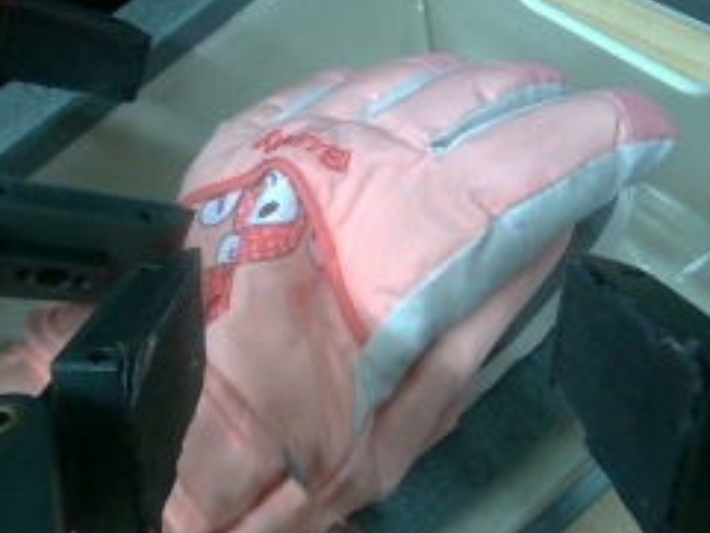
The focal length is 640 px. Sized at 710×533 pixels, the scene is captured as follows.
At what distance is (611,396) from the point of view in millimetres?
87

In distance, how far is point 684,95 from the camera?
20.6 cm

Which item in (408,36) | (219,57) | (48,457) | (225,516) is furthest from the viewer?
(408,36)

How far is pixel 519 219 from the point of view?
5.39 inches

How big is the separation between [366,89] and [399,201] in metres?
0.045

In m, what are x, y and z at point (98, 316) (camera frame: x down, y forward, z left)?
(0.006, 0.076, 0.031)

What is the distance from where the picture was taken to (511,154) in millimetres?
141

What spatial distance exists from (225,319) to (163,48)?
4.90 inches

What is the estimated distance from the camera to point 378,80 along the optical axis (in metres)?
0.176

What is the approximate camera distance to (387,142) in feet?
0.492

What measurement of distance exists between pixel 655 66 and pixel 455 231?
118mm

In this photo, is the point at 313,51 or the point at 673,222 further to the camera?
the point at 313,51

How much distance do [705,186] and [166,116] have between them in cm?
19.1

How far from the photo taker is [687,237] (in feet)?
0.770

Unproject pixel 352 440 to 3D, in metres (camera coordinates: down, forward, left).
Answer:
(0.038, 0.141, 0.001)

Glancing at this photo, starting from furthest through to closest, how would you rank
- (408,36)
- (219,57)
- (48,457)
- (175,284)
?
(408,36), (219,57), (175,284), (48,457)

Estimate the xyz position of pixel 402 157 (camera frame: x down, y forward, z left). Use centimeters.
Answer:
(-2.5, 14.7, -1.1)

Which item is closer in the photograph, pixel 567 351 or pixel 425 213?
pixel 567 351

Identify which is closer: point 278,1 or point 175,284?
point 175,284

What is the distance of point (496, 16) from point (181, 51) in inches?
4.77

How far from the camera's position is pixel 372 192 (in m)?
0.144

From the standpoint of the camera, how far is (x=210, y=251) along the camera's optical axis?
15.1 centimetres

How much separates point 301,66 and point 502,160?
144 mm
